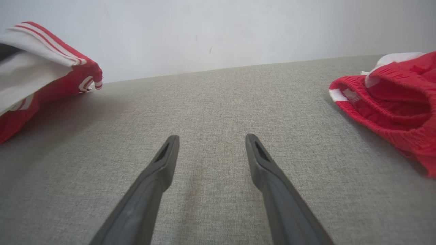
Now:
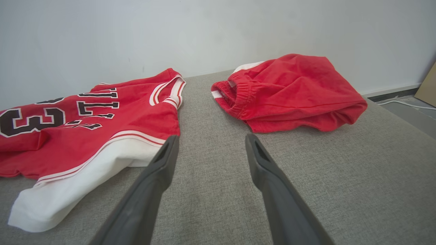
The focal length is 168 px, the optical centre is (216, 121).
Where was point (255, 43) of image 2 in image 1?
[357, 26]
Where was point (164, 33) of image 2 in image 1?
[242, 7]
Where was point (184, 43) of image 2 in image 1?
[263, 21]
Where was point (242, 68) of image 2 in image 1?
[393, 60]
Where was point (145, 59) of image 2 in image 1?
[214, 38]
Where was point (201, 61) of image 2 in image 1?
[279, 45]
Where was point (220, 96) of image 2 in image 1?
[344, 98]
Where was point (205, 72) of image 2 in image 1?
[280, 60]
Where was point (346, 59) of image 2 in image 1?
out of view
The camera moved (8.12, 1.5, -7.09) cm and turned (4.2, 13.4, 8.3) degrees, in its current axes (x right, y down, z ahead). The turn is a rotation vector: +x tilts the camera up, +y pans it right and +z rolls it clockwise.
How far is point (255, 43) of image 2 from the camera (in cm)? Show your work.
Match in image 1: (357, 26)
Lens distortion: too large to triangulate
Depth by eye: about 54.3 cm
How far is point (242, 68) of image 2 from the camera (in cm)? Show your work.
Match in image 1: (393, 60)
Lens distortion: too large to triangulate
Depth by eye: about 26.2 cm
